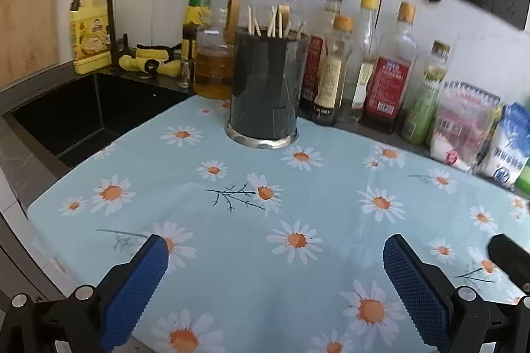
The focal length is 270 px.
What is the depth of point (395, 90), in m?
0.446
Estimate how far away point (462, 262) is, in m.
0.249
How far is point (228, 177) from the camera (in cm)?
33.2
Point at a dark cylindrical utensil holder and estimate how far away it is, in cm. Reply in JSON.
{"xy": [269, 67], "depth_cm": 33.2}
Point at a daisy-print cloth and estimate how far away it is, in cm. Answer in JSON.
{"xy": [276, 303], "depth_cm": 20.2}
